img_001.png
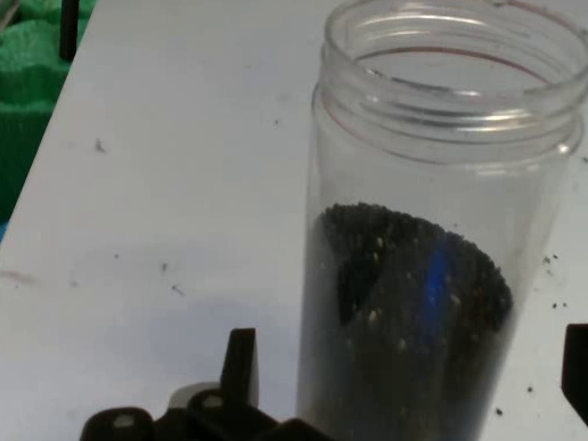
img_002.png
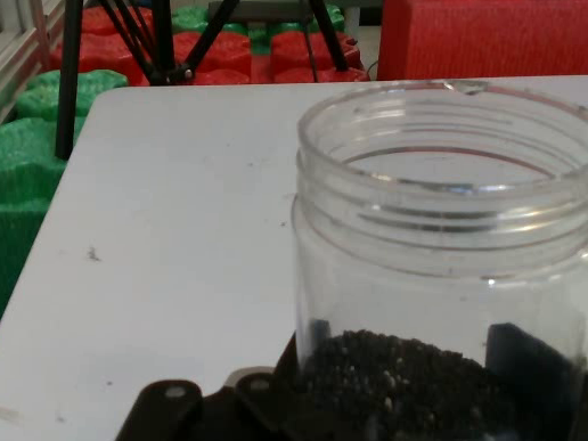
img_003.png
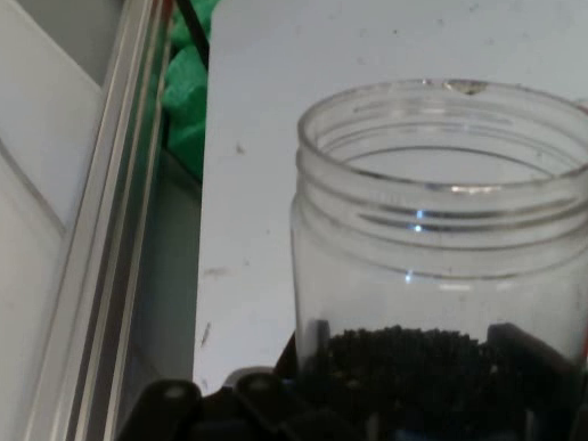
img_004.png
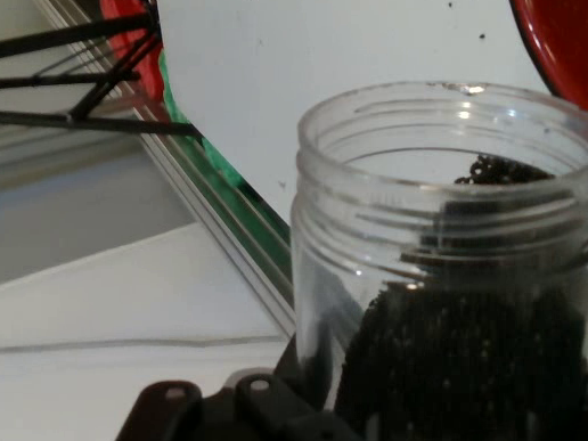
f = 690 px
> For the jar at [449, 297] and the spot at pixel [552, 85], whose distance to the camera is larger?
That's the spot at pixel [552, 85].
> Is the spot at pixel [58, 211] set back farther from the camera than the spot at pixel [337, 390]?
yes
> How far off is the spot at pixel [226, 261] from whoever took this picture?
The camera is 911 millimeters from the spot at pixel [226, 261].
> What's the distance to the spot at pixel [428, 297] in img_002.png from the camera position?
The camera is 120 millimeters from the spot at pixel [428, 297] in img_002.png.
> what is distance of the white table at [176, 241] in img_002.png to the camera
Depth: 442 millimeters.
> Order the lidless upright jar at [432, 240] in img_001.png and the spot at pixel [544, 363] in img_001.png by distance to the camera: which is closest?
The lidless upright jar at [432, 240] in img_001.png is nearer.
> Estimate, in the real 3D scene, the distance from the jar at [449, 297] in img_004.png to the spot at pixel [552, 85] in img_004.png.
Roughly 141 millimeters in a straight line.
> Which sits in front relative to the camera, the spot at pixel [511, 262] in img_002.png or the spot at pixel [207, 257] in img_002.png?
the spot at pixel [511, 262] in img_002.png
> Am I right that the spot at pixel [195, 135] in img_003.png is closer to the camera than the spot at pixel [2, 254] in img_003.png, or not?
no
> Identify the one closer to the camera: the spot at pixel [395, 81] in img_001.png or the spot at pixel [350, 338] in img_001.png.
It's the spot at pixel [395, 81] in img_001.png.
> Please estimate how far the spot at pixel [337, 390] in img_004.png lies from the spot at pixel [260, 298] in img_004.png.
They're about 694 millimeters apart.
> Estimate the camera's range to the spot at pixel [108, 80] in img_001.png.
That's 539 millimeters.
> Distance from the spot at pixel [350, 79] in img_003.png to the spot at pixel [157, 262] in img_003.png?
Roughly 389 millimeters in a straight line.
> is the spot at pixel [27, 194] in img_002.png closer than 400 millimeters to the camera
no
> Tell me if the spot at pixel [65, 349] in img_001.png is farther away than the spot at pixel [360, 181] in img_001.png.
yes
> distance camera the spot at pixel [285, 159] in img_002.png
Maybe 547 millimeters.
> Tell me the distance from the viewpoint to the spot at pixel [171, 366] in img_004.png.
776 millimeters or so.
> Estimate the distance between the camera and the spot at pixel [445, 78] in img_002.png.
Somewhere near 768 millimeters.
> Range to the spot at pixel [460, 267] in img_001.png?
Approximately 168 millimeters.
